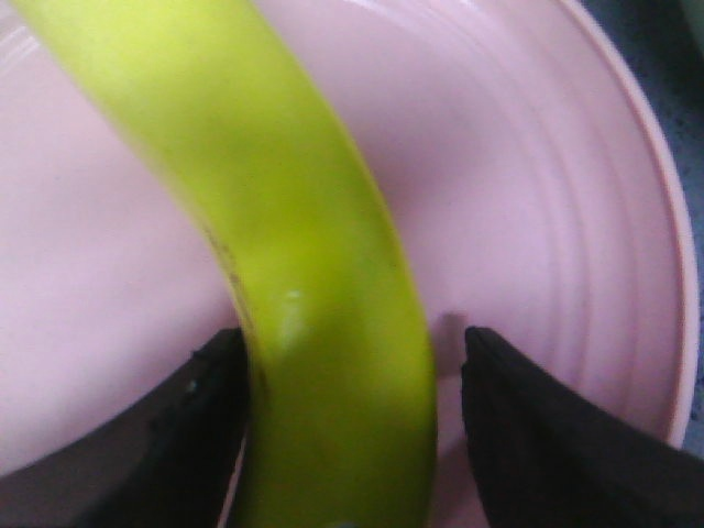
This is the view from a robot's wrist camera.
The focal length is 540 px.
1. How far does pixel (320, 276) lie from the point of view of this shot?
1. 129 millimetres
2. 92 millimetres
2. 92 millimetres
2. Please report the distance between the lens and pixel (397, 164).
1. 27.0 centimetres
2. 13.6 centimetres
2. 13.6 centimetres
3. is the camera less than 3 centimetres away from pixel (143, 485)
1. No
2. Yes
1. No
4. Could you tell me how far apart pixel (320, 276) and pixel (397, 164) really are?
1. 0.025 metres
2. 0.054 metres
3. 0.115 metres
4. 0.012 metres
2. 0.054 metres
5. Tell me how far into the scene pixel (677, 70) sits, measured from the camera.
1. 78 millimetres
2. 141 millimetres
2. 141 millimetres
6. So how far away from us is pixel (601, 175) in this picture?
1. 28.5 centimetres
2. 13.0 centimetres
2. 13.0 centimetres
